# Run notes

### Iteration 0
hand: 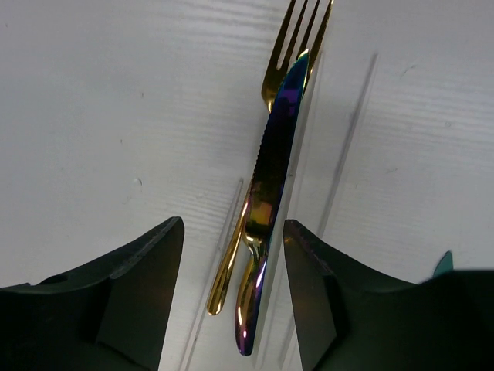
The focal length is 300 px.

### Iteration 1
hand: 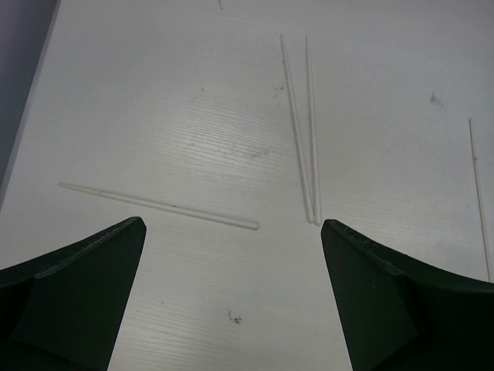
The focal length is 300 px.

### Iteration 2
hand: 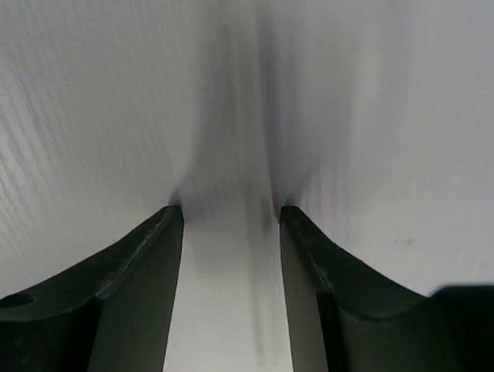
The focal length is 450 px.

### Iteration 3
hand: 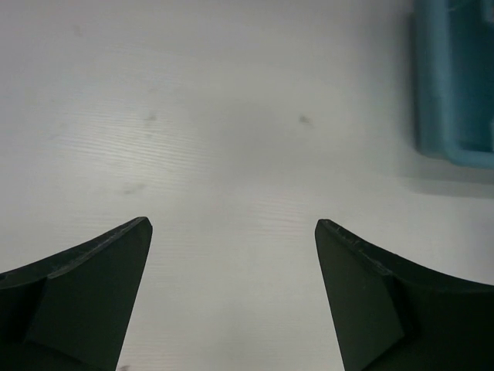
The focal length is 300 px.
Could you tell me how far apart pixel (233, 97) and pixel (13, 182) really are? 10.1 inches.
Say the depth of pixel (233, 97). 14.7 inches.
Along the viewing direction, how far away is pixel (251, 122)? 14.8 inches.
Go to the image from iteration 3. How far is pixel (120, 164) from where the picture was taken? 13.1 inches.
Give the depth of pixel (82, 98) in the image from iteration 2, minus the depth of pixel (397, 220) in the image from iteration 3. -11.5 inches.
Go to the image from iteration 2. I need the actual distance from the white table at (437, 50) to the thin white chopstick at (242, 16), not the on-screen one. 1.9 inches.
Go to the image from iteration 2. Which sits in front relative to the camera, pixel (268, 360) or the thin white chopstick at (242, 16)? The thin white chopstick at (242, 16).
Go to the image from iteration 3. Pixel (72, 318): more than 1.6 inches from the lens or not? Yes.
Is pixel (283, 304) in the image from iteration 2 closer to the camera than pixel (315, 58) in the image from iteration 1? Yes.
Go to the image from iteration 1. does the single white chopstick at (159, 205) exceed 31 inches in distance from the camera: No.
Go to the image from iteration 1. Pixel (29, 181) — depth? 13.3 inches.
